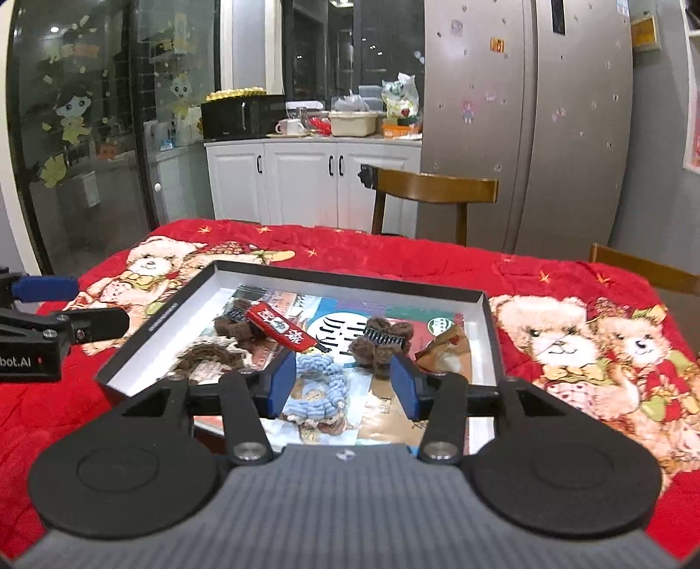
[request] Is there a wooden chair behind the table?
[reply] Yes, a wooden chair back is visible behind the table.
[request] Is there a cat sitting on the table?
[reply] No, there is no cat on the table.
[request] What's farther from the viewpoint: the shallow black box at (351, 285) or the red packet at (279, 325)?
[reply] The shallow black box.
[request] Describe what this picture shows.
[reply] A robot gripper faces a shallow tray of scrunchie-like bands and small packets on a table with a red bear-patterned cover, with white cabinets and a large grey fridge behind.
